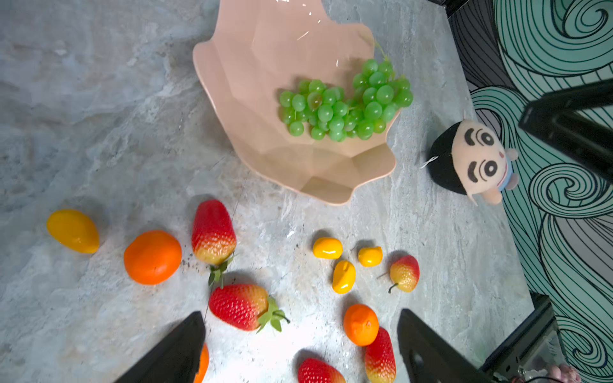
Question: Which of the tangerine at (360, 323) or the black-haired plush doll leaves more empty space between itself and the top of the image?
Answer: The tangerine

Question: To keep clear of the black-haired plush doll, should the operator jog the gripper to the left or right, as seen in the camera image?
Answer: Left

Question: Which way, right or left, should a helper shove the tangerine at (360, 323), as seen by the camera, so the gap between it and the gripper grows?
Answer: Right

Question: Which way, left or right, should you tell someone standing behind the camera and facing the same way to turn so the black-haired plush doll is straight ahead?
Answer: Right

